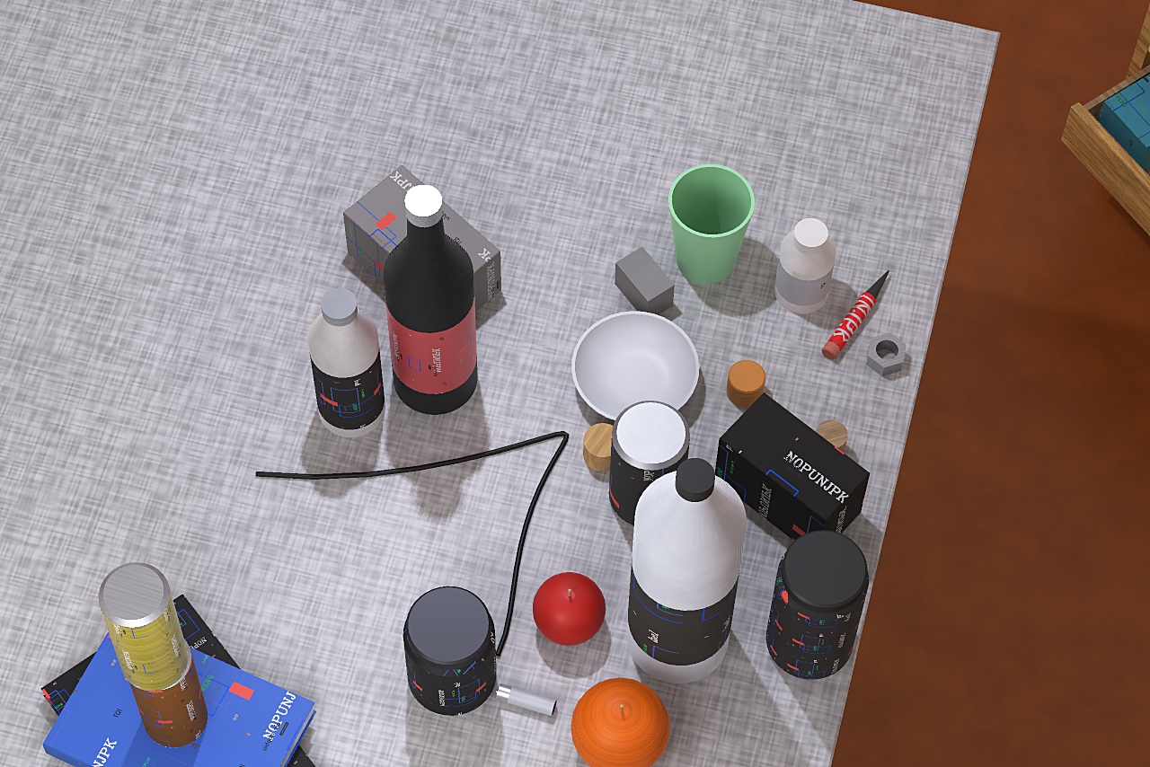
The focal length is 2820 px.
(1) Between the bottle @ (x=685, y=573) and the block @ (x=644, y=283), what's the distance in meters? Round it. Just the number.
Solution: 0.4
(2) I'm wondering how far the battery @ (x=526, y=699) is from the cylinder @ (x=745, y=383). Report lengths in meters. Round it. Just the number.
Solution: 0.4
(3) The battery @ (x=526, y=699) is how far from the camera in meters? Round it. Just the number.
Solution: 2.4
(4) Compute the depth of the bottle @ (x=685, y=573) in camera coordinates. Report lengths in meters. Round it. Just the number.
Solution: 2.2
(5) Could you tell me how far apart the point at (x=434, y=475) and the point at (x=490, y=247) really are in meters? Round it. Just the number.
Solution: 0.2
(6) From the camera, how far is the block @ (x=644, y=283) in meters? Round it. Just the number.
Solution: 2.5
